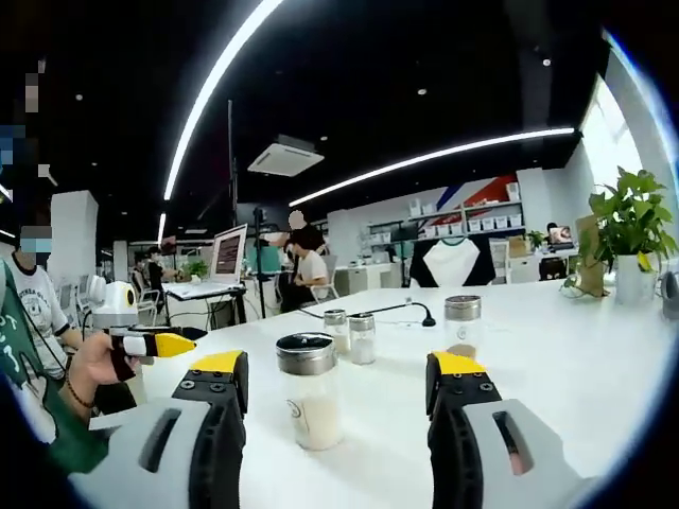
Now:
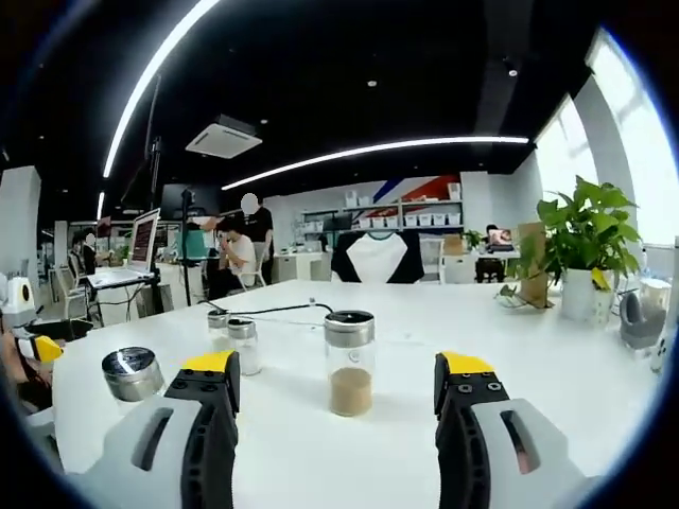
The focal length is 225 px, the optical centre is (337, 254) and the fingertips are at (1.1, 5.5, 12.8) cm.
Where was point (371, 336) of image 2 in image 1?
[479, 313]
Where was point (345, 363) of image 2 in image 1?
[455, 340]
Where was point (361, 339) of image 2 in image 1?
[471, 314]
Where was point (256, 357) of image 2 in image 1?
[372, 348]
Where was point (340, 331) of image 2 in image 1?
[457, 308]
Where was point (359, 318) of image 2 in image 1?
[470, 298]
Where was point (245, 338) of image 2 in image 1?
[364, 331]
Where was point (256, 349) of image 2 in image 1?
[373, 341]
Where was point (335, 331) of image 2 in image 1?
[455, 308]
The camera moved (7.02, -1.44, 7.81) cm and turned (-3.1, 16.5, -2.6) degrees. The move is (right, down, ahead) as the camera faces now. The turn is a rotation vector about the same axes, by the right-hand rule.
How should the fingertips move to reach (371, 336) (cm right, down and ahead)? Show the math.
Same point in image 1: (479, 313)
Lens distortion: too large to triangulate
Estimated depth ≈ 21.8 cm
Right of the camera ≈ 3.6 cm
Down from the camera ≈ 8.5 cm
From the fingertips = (right, down, depth) - fingertips = (3.6, 8.5, 21.8) - (1.1, 5.5, 12.8) = (2.5, 3.0, 9.0) cm
Would the fingertips close on that exact spot? no
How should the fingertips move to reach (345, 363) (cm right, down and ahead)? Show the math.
Same point in image 1: (455, 340)
Lens distortion: too large to triangulate
Estimated depth ≈ 21.2 cm
Right of the camera ≈ 0.8 cm
Down from the camera ≈ 11.2 cm
From the fingertips = (right, down, depth) - fingertips = (0.8, 11.2, 21.2) - (1.1, 5.5, 12.8) = (-0.3, 5.7, 8.4) cm
Would the fingertips close on that exact spot? no
